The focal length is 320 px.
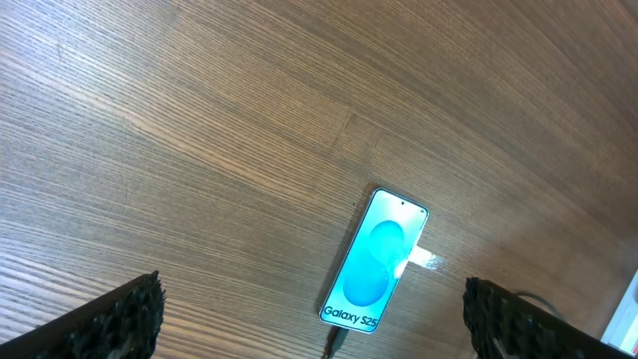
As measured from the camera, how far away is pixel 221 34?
0.855 ft

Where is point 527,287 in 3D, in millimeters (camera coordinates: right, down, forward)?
(274, 141, 421)

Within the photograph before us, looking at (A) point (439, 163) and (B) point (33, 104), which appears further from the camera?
(A) point (439, 163)

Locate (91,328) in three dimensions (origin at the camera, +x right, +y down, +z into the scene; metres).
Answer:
(-0.049, 0.031, 0.068)

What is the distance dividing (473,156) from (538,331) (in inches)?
12.73

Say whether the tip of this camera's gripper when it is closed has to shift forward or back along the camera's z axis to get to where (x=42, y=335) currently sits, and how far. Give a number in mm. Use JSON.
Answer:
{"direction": "back", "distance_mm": 35}

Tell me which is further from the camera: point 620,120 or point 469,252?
point 620,120

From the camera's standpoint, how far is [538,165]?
39.3cm

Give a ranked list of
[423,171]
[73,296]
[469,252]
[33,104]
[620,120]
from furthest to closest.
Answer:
[620,120]
[469,252]
[423,171]
[73,296]
[33,104]

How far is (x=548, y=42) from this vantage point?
0.37 metres

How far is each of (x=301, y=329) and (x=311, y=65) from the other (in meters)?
0.26

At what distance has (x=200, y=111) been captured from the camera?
264 mm

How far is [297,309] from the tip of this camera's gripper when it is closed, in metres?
0.24

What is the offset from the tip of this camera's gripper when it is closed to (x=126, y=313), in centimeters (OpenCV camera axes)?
(-4.7, -0.1, -1.6)

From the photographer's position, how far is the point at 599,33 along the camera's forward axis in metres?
0.39

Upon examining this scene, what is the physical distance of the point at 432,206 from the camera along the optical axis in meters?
0.35

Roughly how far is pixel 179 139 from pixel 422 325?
329mm

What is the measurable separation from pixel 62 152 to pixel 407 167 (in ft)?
0.98

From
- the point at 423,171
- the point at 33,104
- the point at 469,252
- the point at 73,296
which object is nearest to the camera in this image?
the point at 33,104

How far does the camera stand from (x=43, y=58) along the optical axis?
0.744 ft

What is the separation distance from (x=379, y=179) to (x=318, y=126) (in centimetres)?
8.4

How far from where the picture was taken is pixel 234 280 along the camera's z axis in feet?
0.97

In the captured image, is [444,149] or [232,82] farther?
[444,149]

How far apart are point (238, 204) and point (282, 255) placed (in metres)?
0.07

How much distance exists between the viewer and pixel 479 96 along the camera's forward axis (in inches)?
13.76

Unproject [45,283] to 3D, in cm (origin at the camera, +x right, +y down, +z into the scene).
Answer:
(-21.3, 8.0, 24.9)

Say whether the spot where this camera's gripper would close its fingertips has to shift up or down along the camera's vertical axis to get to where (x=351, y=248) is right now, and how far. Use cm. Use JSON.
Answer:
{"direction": "down", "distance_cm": 3.4}
